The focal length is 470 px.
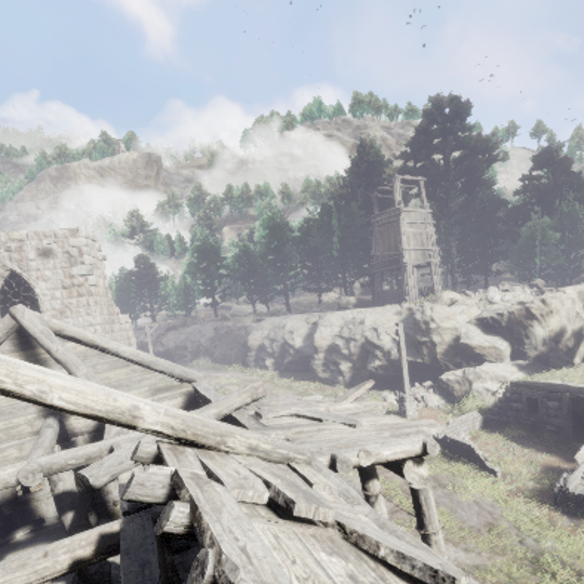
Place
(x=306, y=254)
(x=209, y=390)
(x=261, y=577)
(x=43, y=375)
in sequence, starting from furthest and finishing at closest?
(x=306, y=254) → (x=209, y=390) → (x=43, y=375) → (x=261, y=577)

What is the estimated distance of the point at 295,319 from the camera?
40.1m

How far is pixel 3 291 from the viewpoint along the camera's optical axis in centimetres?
2657

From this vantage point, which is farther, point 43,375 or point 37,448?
point 37,448

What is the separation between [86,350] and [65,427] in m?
2.34

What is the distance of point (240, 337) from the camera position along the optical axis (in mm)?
44579

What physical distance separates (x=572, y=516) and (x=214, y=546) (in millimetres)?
14057

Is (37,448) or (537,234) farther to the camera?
(537,234)

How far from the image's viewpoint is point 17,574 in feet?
19.2

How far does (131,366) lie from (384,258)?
78.3 ft

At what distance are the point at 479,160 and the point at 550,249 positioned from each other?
9.32m

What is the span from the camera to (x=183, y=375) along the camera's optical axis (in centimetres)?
1549

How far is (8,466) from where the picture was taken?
1011cm

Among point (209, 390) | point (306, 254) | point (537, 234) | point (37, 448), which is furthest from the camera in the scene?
point (306, 254)

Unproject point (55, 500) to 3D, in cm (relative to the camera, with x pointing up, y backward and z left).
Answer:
(-522, -1204, 578)

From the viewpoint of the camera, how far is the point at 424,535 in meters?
8.24

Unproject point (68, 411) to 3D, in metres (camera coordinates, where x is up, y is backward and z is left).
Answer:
(-1.48, -6.00, 2.65)

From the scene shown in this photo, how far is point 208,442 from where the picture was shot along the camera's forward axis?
6.50m

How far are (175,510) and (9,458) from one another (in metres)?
9.88

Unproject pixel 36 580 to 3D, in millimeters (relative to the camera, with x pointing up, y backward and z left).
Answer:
(-3591, -5911, 3132)

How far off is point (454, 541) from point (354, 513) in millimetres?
9035

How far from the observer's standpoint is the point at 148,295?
72401 millimetres

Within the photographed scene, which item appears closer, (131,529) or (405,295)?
(131,529)
